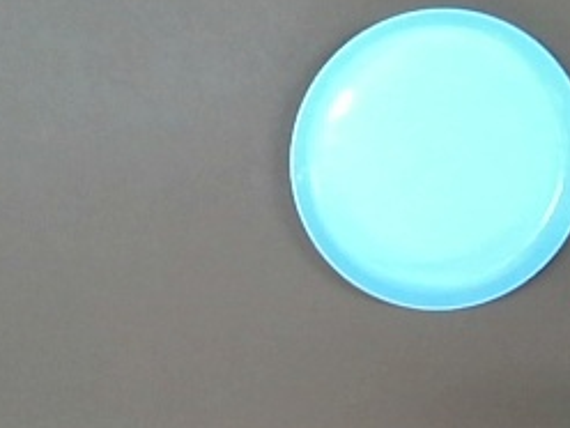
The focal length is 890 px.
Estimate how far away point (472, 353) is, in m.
0.595
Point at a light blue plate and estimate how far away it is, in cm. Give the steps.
Pixel: (440, 150)
Endpoints: (440, 10), (440, 309)
Size in the image = 309 - 10 = 299 px
Real size ≈ 18.5 cm
Distance from the camera = focal length · real size / size in the image = 890 · 18.5 / 299 = 55.1 cm
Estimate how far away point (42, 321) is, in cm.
62.0
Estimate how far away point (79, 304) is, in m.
0.615
